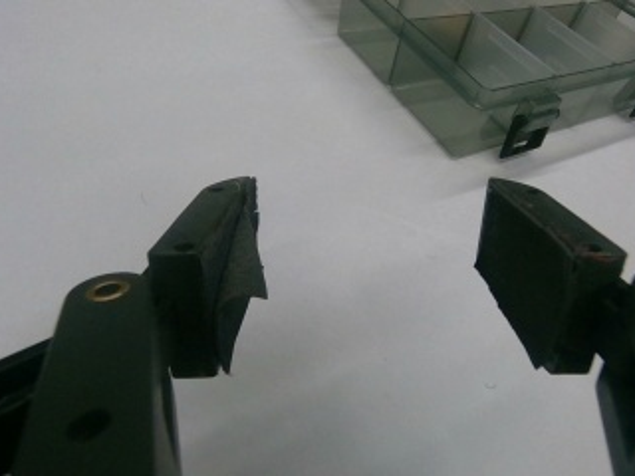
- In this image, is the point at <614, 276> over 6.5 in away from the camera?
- No
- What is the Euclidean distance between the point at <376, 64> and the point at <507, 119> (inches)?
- 3.3 in
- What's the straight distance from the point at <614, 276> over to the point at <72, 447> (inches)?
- 3.3 in
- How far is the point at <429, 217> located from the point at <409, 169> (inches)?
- 1.2 in
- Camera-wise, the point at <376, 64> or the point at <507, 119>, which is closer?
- The point at <507, 119>
